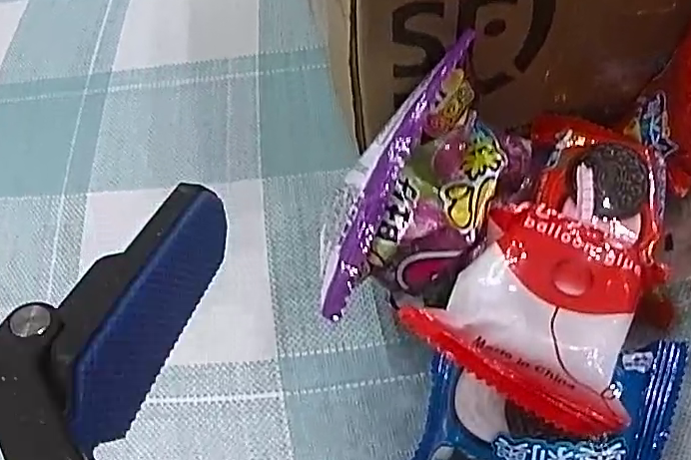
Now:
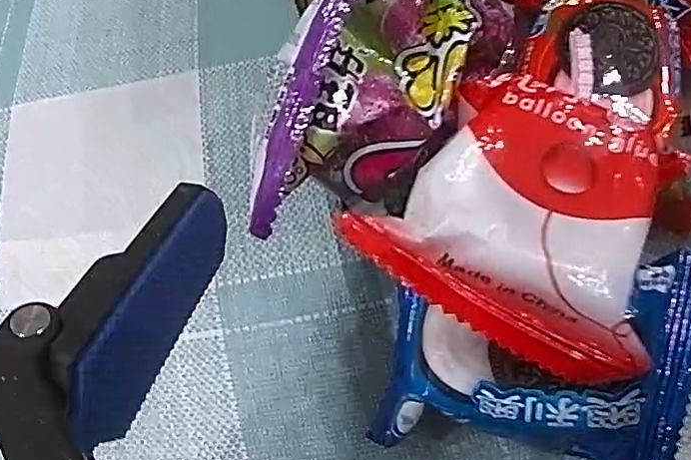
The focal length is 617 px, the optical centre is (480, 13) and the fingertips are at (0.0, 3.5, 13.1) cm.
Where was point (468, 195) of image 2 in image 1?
[496, 294]
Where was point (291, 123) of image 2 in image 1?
[360, 235]
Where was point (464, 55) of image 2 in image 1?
[494, 187]
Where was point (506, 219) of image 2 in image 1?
[524, 311]
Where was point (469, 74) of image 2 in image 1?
[497, 200]
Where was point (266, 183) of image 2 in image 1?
[338, 280]
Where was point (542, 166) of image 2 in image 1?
[552, 274]
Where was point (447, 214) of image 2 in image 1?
[480, 307]
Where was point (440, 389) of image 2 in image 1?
[467, 437]
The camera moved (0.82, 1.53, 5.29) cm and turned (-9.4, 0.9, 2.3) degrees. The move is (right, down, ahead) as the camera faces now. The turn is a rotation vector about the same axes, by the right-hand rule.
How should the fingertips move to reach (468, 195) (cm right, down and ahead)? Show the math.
In image 1: (496, 294)
Lens distortion: too large to triangulate
Depth ≈ 14.3 cm
Right of the camera ≈ -0.3 cm
Down from the camera ≈ 4.4 cm
Offset = (right, down, depth) - fingertips = (-0.3, 4.4, 14.3) - (0.0, 3.5, 13.1) = (-0.3, 0.9, 1.2) cm
Between the fingers? maybe
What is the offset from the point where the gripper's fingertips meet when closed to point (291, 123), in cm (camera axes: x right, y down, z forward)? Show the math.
In image 1: (360, 235)
Lens distortion: noticeable, but triangulation still works here
Without the rotation = (360, 235) rotated by (9.4, -0.9, -2.3) degrees = (362, 131)
Disparity in x = 362 - 291 = 71 px
Pixels from centre = 362 - 480 = -118 px
Depth = (focal length × move right - pixels from centre × move ahead) / disparity = (617 × 0.82 - (-118) × 5.29) / 71 = (505.94 - (-624.22)) / 71 = 1130.16 / 71 = 15.9 cm
Right of the camera ≈ -5.1 cm
Down from the camera ≈ 3.0 cm
Offset = (right, down, depth) - fingertips = (-5.1, 3.0, 15.9) - (0.0, 3.5, 13.1) = (-5.1, -0.5, 2.8) cm
Between the fingers? no
